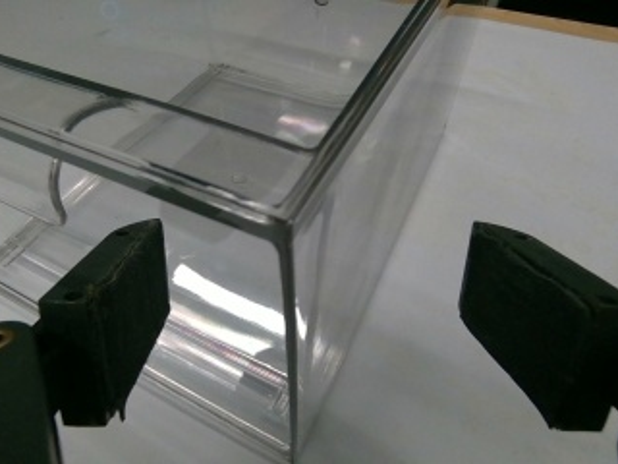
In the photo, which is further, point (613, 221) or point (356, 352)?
point (613, 221)

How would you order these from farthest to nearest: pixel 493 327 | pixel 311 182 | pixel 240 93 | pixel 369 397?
pixel 240 93
pixel 369 397
pixel 493 327
pixel 311 182

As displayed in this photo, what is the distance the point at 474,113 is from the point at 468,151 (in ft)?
0.12

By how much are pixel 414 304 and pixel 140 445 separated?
0.361ft

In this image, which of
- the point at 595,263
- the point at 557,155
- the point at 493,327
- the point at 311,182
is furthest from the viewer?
the point at 557,155

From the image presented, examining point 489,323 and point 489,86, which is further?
point 489,86

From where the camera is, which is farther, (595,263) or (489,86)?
(489,86)

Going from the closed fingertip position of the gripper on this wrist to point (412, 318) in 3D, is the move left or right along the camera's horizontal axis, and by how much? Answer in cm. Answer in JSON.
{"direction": "right", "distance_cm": 3.8}

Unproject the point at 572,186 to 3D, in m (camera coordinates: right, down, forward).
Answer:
(0.127, -0.022, 0.212)

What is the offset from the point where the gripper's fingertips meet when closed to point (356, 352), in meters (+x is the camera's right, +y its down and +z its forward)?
(0.016, 0.037, 0.041)

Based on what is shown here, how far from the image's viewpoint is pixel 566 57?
292mm

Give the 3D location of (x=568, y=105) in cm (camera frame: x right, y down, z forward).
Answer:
(15.2, -7.4, 25.6)

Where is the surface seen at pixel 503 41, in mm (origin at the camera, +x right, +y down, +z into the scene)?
(136, -134, 305)

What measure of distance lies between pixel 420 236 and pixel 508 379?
66 millimetres

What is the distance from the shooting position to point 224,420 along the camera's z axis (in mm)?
138

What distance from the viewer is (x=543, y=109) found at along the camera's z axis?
0.829 feet

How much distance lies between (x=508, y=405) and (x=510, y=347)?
7.6 cm

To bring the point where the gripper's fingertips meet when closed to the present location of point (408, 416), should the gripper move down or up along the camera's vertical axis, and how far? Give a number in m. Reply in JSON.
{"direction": "down", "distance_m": 0.054}

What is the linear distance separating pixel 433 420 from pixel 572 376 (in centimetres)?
7.9

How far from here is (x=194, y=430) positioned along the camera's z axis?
0.444 feet

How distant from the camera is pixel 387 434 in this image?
0.14 metres

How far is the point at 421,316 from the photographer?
16.4cm

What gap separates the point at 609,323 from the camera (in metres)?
0.07

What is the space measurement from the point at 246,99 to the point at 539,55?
20.2 centimetres

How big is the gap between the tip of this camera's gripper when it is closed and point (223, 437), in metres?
0.07

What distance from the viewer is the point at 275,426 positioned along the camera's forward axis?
5.40 inches

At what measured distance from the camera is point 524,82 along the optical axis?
271mm
